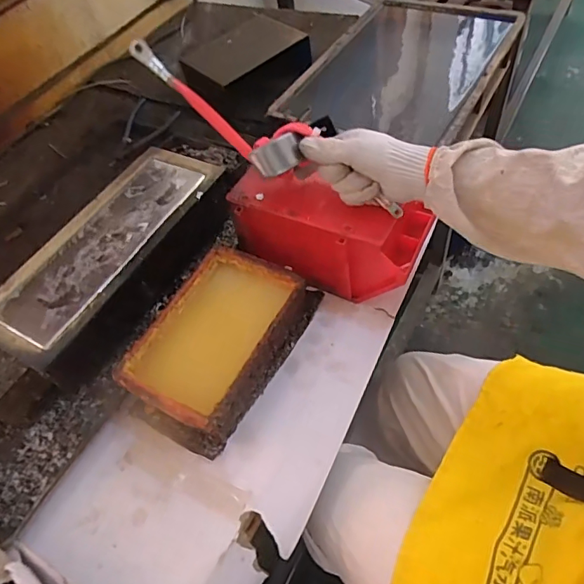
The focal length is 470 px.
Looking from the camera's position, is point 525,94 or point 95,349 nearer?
point 95,349

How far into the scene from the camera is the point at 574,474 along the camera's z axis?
0.440 m

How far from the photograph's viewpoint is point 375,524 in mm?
492

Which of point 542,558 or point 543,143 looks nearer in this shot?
point 542,558

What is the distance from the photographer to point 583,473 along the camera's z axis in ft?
1.484

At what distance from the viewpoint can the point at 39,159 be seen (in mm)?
890

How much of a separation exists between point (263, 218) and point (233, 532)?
332mm

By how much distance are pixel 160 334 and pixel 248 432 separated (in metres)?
0.147

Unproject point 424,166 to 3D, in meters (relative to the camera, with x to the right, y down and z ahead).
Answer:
(0.129, -0.122, 0.453)

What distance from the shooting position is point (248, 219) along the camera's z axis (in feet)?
1.888

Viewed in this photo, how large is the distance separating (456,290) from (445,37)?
31.79 inches

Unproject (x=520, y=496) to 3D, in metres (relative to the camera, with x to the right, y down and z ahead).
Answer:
(0.224, 0.198, 0.471)

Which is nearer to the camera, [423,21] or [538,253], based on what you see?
[538,253]

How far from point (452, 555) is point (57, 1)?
1.164 metres

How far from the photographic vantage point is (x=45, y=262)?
1.944 ft

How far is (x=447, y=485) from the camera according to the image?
0.492 m

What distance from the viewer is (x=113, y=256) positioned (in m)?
0.588

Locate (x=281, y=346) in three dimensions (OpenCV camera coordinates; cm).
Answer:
(-1.2, 6.3, 55.8)

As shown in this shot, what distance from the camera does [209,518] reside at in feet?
1.565

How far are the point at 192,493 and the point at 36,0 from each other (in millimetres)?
978

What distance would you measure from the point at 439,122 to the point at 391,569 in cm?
91.7

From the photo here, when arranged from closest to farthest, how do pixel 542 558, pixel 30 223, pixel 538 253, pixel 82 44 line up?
pixel 542 558 → pixel 538 253 → pixel 30 223 → pixel 82 44

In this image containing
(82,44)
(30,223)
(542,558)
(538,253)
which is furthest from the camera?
(82,44)
